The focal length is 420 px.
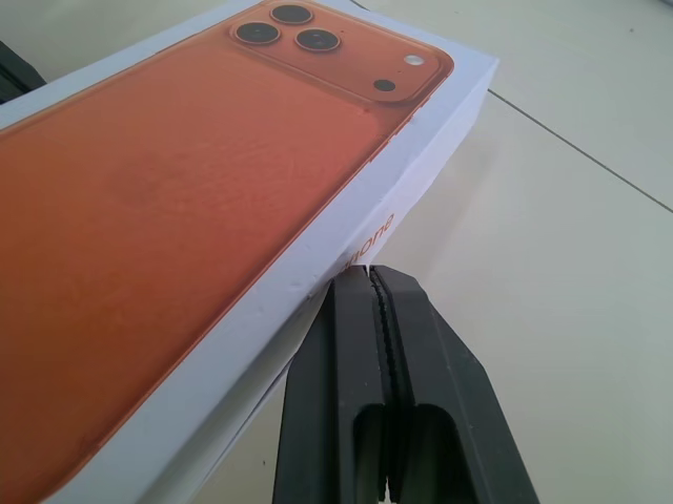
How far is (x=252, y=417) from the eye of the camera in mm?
98

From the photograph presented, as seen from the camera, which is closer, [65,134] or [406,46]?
[65,134]

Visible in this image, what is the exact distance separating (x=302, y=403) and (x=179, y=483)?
0.096 feet

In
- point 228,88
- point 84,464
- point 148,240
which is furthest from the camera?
point 228,88

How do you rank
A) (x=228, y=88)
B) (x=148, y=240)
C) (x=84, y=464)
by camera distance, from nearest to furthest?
(x=84, y=464) → (x=148, y=240) → (x=228, y=88)

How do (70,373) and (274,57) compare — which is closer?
(70,373)

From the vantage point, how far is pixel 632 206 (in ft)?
0.667

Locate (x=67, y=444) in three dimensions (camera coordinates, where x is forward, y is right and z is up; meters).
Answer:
(0.063, -0.041, -0.030)

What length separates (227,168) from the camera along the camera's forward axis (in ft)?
0.326

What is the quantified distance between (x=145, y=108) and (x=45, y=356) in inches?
2.70

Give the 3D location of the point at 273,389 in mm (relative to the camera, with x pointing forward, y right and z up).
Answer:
(99, -14, -33)

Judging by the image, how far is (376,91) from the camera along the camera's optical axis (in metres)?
0.123

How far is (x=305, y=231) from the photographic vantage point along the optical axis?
9.0cm

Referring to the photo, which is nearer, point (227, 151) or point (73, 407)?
point (73, 407)

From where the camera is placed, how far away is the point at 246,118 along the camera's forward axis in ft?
0.365

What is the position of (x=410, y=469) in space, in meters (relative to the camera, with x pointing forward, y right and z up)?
(0.061, 0.012, -0.033)

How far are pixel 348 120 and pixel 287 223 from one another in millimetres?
40

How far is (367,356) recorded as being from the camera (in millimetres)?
64

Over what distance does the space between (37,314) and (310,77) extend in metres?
0.095

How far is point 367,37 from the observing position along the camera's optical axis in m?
0.143

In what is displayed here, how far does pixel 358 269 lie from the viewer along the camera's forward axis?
9.3cm

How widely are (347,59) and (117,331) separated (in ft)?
0.349

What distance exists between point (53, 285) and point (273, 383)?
1.96 inches
